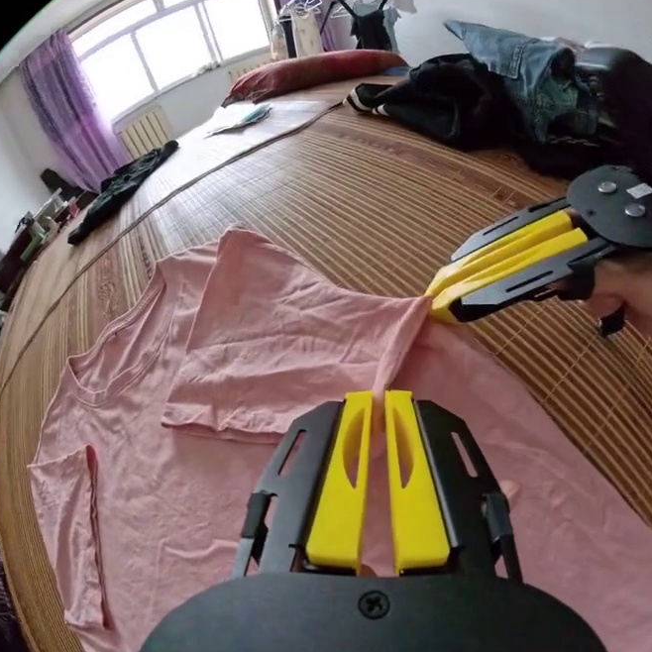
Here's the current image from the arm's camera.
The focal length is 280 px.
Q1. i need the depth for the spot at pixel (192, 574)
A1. About 0.174 metres.

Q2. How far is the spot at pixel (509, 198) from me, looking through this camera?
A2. About 0.367 metres.

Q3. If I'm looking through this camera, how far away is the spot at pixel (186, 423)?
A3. About 0.264 metres.

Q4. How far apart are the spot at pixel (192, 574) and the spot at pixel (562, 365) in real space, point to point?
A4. About 0.414 metres.

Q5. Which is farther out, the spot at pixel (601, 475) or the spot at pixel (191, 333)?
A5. The spot at pixel (191, 333).

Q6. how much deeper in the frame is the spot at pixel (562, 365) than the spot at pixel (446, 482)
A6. About 0.142 metres.

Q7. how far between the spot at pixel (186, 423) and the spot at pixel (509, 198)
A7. About 0.537 metres.

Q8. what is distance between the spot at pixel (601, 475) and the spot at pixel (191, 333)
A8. About 0.469 metres.

